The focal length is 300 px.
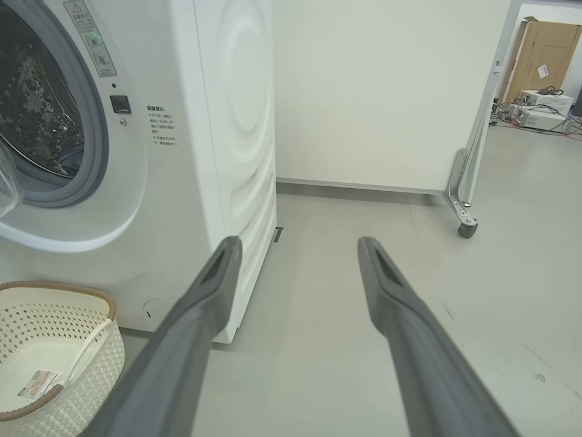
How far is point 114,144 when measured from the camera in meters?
0.401

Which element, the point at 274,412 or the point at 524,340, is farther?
the point at 524,340

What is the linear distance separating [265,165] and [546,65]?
3273mm

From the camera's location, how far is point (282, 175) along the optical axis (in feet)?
3.574

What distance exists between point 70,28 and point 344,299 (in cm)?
68.7

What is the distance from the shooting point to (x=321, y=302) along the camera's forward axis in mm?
714

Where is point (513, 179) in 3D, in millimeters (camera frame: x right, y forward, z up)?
(1026, 1362, 178)

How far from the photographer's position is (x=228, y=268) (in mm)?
93

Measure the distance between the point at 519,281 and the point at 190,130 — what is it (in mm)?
890

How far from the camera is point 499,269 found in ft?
2.687

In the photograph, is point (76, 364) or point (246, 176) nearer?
point (76, 364)

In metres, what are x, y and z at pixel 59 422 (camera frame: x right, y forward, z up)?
(-0.338, 0.389, -0.295)

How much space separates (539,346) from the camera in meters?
0.602

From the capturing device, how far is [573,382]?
52.9cm

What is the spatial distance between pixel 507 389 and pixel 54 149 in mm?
998

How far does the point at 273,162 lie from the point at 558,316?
81.3cm

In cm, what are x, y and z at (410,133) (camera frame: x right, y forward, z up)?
(38.6, 98.0, 27.4)

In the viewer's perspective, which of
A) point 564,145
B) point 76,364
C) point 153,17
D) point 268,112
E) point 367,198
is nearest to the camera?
point 153,17

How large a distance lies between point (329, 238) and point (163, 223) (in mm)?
605

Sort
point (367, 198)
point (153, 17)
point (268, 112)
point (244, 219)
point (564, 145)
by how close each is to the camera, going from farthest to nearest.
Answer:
point (564, 145)
point (367, 198)
point (268, 112)
point (244, 219)
point (153, 17)

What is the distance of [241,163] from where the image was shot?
0.558 m

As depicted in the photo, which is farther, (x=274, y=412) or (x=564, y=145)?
(x=564, y=145)

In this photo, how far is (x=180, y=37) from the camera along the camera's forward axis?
0.320 meters
